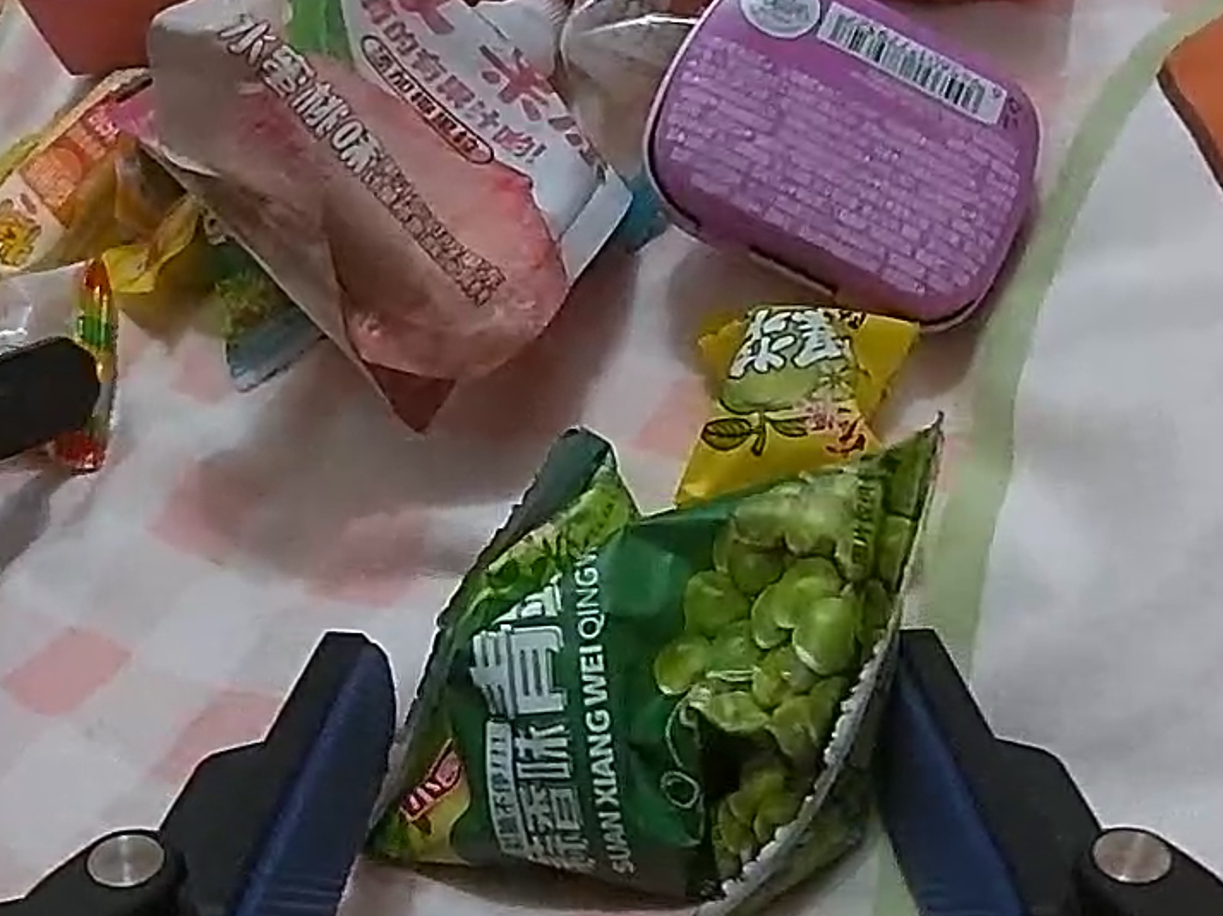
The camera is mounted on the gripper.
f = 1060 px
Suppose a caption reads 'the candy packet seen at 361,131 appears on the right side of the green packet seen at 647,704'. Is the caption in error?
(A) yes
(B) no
A
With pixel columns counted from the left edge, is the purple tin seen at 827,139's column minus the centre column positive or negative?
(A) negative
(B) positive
B
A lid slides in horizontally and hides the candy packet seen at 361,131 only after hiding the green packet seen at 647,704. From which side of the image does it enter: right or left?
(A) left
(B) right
B
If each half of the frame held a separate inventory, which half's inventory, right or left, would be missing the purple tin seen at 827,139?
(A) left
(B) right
A
